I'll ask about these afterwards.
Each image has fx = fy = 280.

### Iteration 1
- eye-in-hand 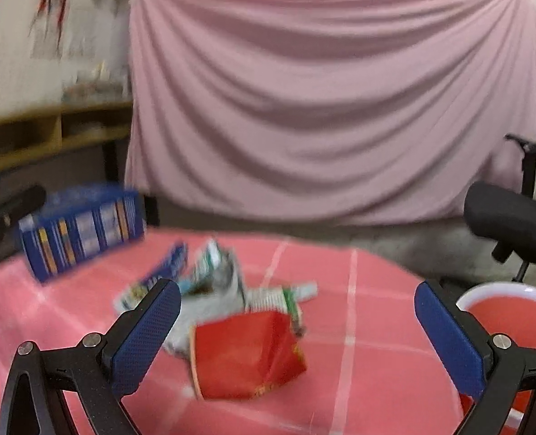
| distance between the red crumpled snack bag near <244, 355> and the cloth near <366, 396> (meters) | 0.095 |

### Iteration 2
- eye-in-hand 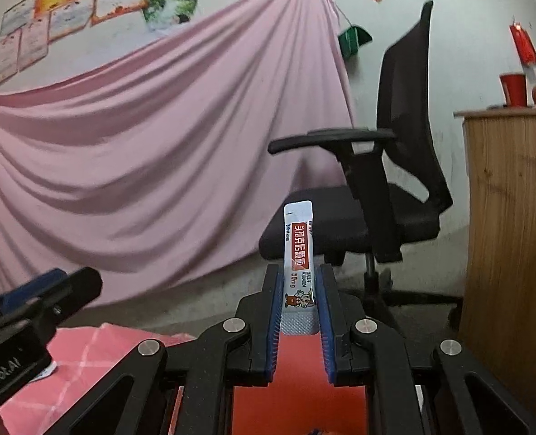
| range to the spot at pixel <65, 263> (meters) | 0.938 |
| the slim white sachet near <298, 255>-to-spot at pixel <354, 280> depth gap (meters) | 1.096 |
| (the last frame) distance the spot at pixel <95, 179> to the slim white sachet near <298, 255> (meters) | 1.040 |
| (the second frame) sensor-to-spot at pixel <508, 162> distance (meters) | 0.382 |

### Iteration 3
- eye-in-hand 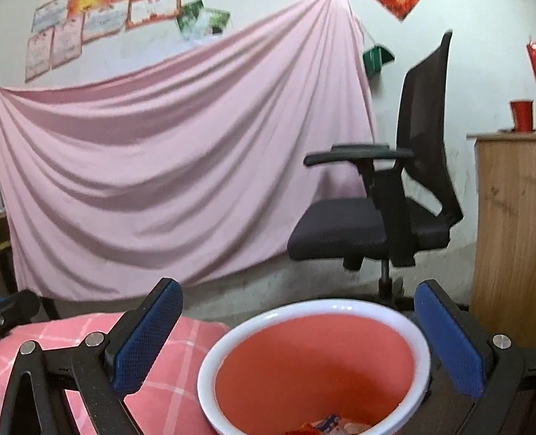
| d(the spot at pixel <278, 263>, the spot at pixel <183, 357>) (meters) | 0.928 |
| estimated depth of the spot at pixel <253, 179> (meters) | 1.092 |
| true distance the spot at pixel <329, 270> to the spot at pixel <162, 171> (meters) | 0.844 |
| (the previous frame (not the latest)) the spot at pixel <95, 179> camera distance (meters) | 0.908 |
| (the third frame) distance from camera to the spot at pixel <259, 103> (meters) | 1.033 |
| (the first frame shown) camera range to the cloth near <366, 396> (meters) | 0.166 |
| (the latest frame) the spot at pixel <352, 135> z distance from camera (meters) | 1.093 |
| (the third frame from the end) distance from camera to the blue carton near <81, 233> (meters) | 0.284 |
